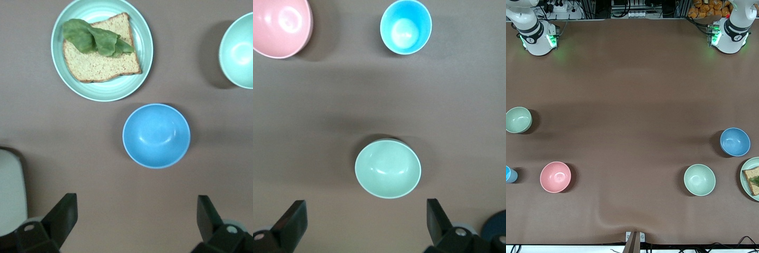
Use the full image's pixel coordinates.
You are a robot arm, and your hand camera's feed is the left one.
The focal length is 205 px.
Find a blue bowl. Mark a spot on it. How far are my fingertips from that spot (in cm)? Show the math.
Where the fingertips would meet: at (137, 206), depth ≈ 16.4 cm
Blue bowl: at (156, 135), depth ≈ 45.5 cm
Ahead = object depth - fingertip depth = 45.5 - 16.4 = 29.1 cm
Right of the fingertips ≈ 2.5 cm
Down from the fingertips ≈ -4.8 cm
Straight-line distance = sqrt(ahead^2 + right^2 + down^2) = sqrt(29.1^2 + 2.5^2 + (-4.8)^2) = 29.6 cm
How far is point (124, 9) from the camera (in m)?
0.388
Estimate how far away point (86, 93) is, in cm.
42.5
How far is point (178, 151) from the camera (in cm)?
42.8
